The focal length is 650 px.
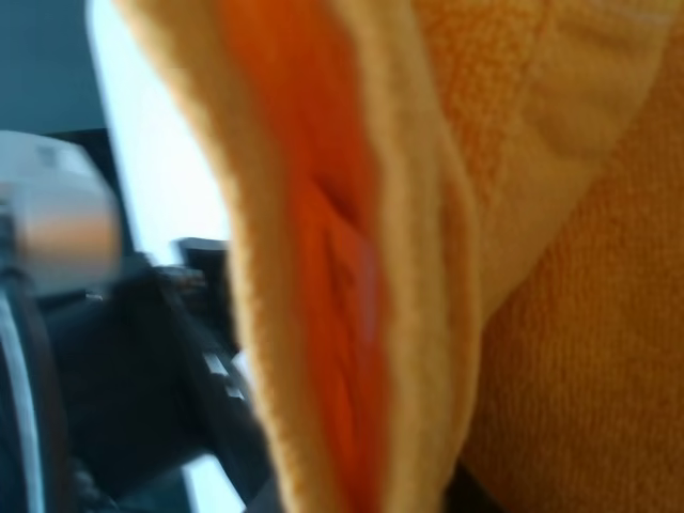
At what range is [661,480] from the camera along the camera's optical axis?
88 millimetres

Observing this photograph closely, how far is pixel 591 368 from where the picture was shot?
0.10m

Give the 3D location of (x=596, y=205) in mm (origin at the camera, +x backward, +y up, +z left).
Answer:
(-98, 8, -38)

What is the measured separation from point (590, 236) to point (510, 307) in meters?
0.02

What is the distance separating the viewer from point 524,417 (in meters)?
0.10

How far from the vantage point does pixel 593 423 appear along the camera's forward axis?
0.10 metres

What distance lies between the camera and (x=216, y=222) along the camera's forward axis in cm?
35.9

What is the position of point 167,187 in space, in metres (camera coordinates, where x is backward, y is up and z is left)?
(-0.419, 0.045, 0.114)

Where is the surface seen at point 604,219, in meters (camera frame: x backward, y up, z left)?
(-0.098, 0.006, -0.039)

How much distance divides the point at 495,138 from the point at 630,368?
0.04 meters

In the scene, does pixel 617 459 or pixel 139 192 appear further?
pixel 139 192

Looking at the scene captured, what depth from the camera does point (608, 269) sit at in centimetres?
9.8

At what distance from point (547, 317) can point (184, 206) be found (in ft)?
1.08

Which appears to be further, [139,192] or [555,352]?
[139,192]

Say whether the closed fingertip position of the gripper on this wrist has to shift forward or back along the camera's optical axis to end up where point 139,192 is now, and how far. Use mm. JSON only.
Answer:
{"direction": "forward", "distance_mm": 354}

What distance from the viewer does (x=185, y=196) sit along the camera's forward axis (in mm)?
393

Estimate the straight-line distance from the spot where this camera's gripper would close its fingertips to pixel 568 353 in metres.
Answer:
0.04

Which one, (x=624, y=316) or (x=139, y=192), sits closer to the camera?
(x=624, y=316)

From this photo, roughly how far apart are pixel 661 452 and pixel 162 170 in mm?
372

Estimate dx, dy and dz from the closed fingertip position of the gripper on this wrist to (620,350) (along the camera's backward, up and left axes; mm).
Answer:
(24, 16, -38)

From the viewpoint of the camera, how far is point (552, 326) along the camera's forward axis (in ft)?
0.32

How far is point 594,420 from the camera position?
97 millimetres
